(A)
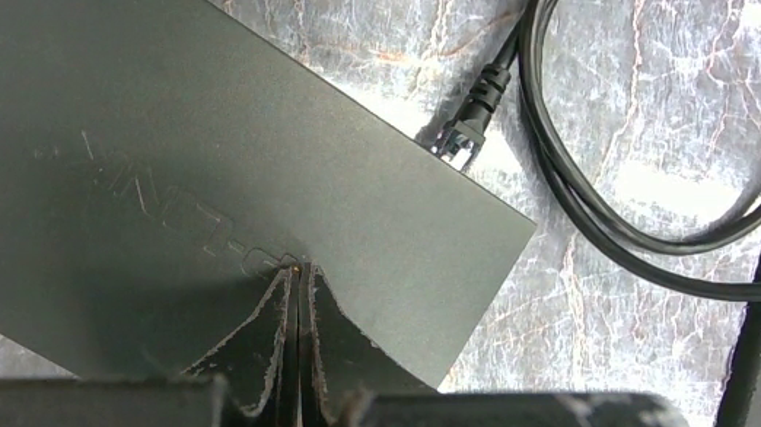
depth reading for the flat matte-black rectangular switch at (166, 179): 15 centimetres
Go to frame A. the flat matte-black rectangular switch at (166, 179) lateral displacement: left by 3 centimetres
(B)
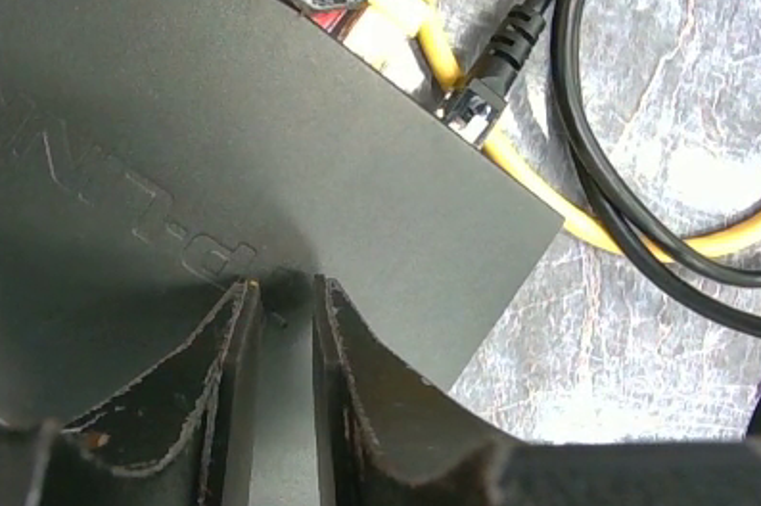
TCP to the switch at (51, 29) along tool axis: 4 centimetres
